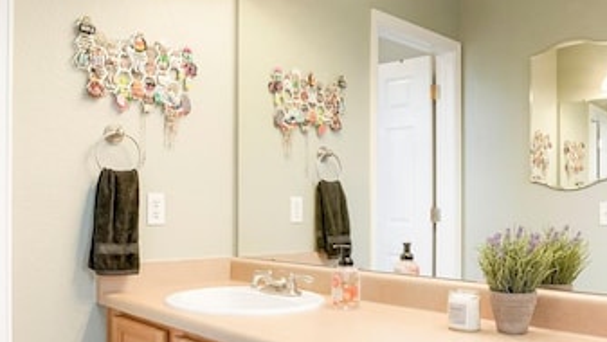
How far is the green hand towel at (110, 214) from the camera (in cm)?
188.8
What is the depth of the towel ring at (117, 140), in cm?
194.7
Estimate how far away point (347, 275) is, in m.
1.678
